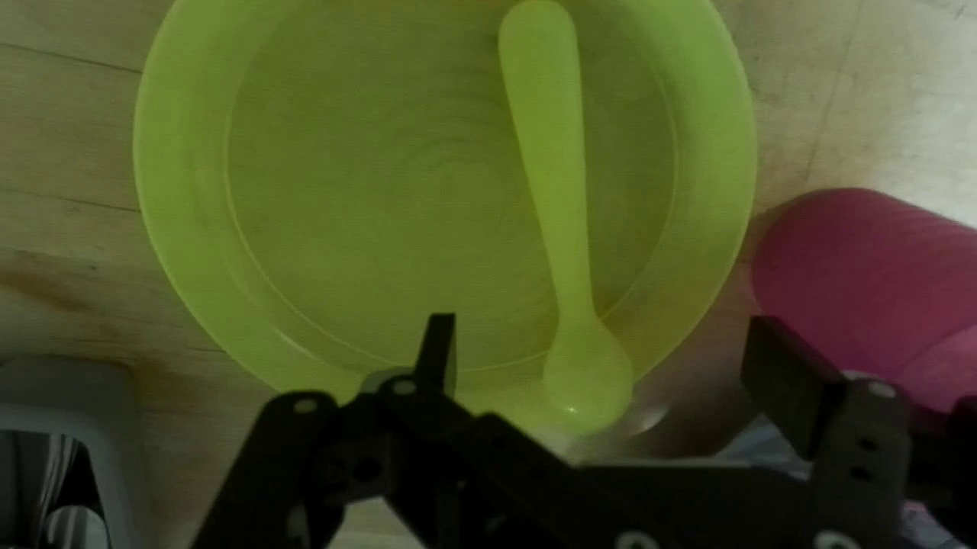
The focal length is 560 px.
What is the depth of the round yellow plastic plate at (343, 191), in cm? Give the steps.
Actual size ≈ 18.3 cm
Edge pixels: (146, 224), (746, 224)
Size in pixels = 746 - 146 = 600 px
Depth = focal length * actual size / size in pixels = 560 * 18.3 / 600 = 17.1 cm
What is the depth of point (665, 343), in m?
0.203
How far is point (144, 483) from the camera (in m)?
0.231
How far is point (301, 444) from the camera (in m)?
0.097
